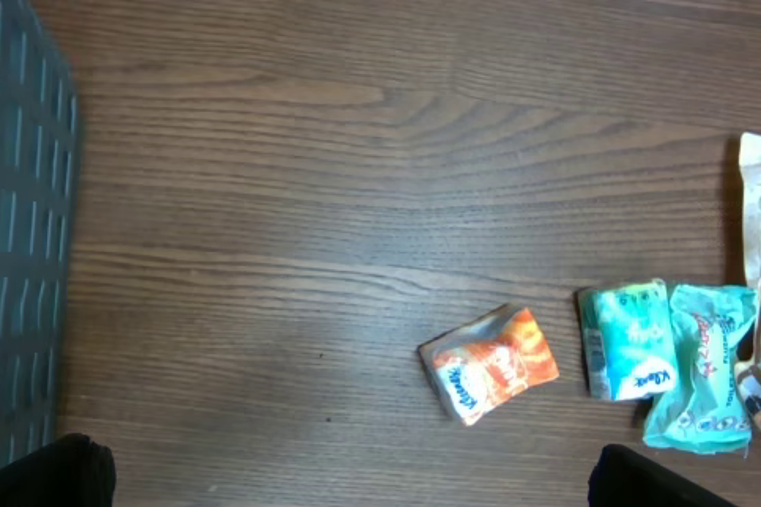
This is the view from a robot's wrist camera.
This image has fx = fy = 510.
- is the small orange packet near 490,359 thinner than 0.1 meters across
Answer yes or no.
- yes
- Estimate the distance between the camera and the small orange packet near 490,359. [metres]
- ~0.316 meters
